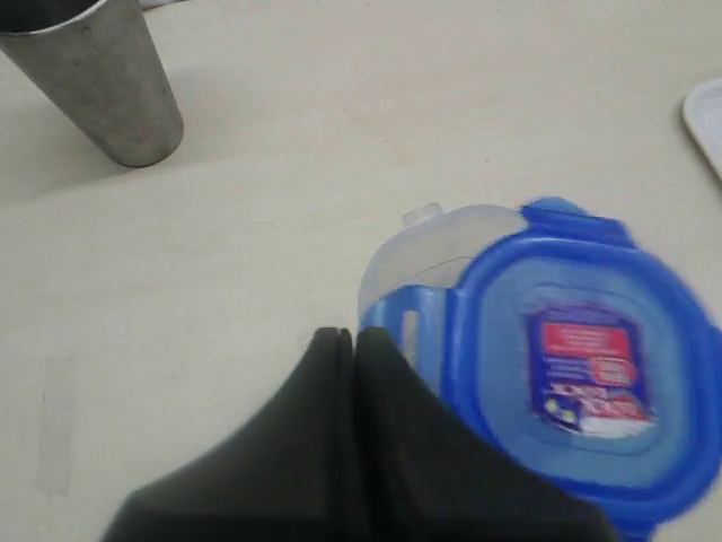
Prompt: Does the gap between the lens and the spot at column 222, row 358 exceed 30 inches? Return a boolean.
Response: False

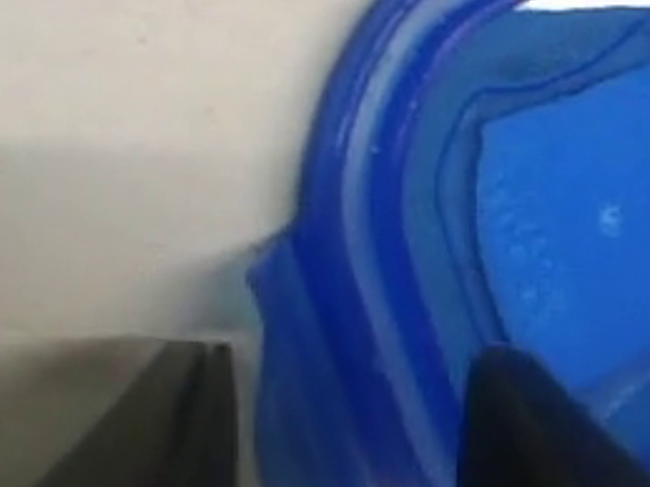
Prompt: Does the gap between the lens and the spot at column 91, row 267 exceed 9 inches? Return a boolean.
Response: False

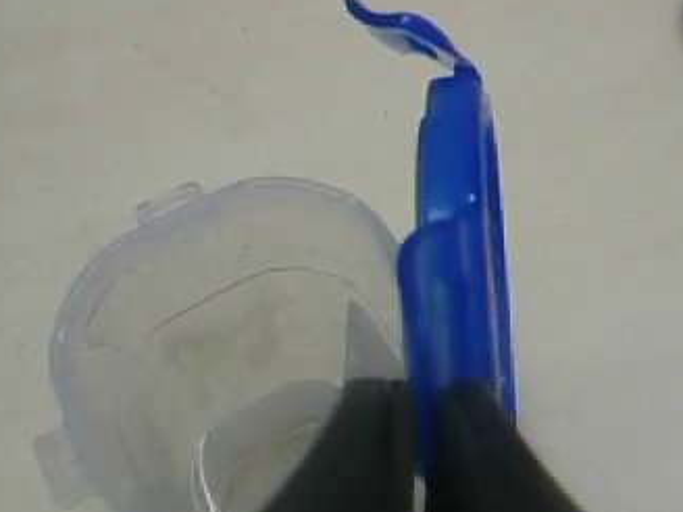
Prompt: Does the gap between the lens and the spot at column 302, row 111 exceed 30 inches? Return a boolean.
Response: False

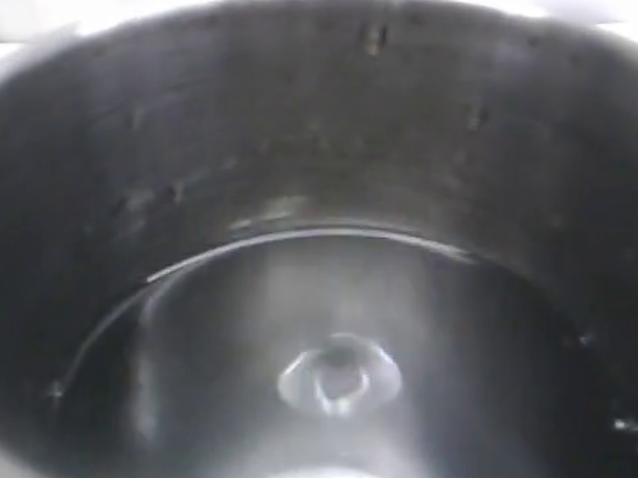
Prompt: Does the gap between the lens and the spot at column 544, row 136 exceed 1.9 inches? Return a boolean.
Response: True

